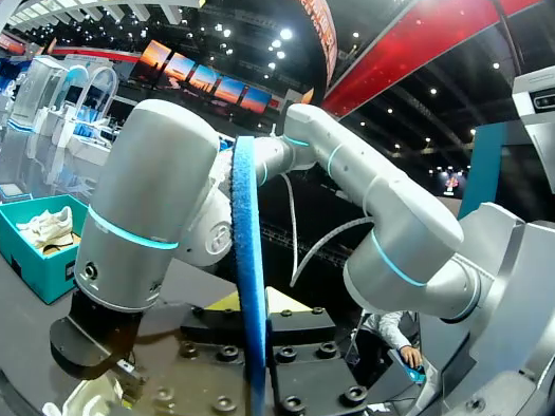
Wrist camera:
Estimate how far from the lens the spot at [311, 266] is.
approx. 2.473 metres

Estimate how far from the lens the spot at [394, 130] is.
approx. 5.768 metres

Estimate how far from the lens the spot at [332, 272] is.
approx. 2.516 metres

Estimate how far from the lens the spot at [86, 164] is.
approx. 3.157 metres

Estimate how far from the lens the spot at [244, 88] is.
approx. 5.771 metres

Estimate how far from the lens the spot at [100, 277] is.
approx. 0.133 metres

